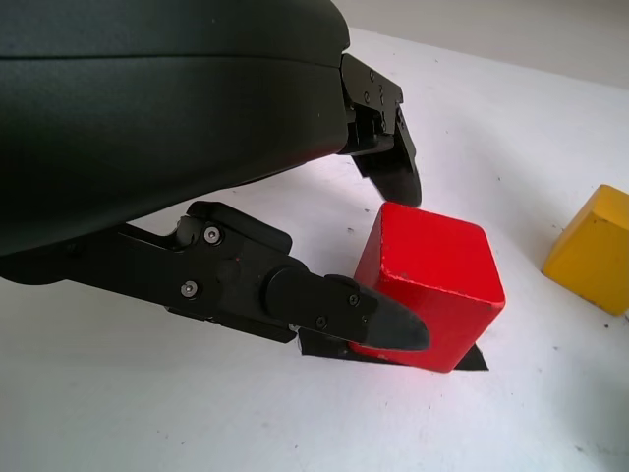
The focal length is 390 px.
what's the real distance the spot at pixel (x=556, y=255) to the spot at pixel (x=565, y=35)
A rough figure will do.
My estimate is 46 centimetres.
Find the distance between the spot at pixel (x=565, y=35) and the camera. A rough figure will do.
That's 51 centimetres.
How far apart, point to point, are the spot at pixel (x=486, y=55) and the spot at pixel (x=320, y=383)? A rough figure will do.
Around 43 centimetres, point to point.
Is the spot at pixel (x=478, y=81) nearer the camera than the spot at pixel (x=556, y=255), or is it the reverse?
That's the spot at pixel (x=556, y=255).
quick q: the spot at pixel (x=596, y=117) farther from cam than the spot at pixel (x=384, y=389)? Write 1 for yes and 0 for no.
1
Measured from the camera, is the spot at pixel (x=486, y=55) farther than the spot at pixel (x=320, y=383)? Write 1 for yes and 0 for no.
1
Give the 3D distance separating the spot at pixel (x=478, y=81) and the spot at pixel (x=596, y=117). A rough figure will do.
approx 12 centimetres
